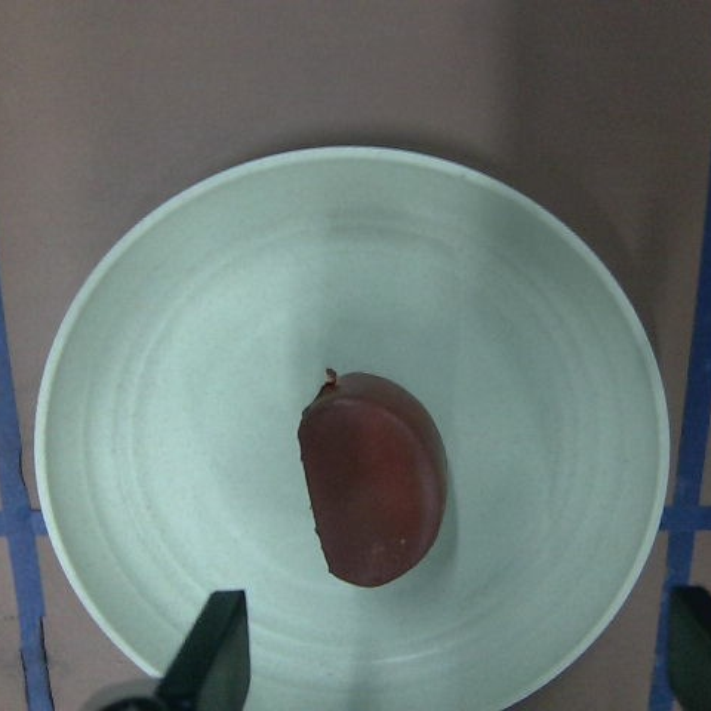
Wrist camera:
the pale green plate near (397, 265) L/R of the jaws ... left
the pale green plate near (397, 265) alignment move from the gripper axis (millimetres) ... left 13 / up 81
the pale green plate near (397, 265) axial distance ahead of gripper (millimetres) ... 73
